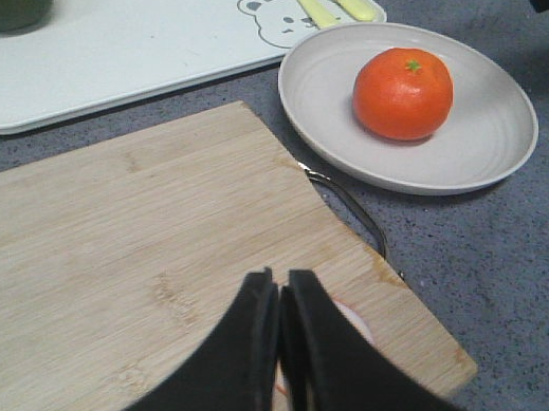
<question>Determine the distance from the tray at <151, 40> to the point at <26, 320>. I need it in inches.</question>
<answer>around 10.6 in</answer>
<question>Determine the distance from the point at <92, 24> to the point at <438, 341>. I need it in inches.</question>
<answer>around 14.8 in</answer>
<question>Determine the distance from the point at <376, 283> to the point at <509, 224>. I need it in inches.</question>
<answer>around 4.9 in</answer>
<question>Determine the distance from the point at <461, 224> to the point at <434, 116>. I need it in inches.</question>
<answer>around 3.1 in</answer>
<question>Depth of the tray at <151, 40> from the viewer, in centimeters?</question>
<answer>around 44.1 cm</answer>
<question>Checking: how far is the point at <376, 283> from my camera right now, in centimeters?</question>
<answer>around 28.9 cm</answer>
